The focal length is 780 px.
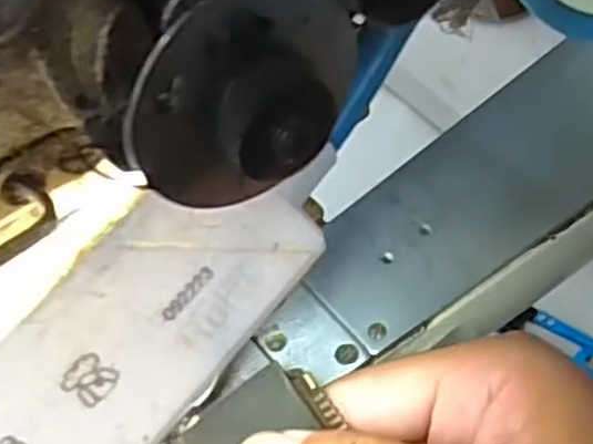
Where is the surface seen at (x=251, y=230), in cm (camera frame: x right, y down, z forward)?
(-0.6, 0.2, 11.3)

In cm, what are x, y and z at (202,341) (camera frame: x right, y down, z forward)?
(-1.2, 1.7, 11.0)

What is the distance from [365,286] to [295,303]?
21 millimetres

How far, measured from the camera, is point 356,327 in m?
0.23

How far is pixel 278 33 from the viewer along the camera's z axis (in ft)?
0.28

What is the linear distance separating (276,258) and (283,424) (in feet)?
0.31

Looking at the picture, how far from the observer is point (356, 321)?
22.8 cm

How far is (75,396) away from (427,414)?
11.0 cm

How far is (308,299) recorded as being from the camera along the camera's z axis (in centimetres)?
23.3

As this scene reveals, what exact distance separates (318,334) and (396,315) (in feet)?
0.08

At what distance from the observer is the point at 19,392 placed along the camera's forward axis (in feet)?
0.33

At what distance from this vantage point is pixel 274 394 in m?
0.20

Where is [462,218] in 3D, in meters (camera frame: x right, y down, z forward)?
(0.052, -0.001, 0.240)

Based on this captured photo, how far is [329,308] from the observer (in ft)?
0.76

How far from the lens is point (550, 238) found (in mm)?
236

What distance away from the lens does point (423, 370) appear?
194 millimetres
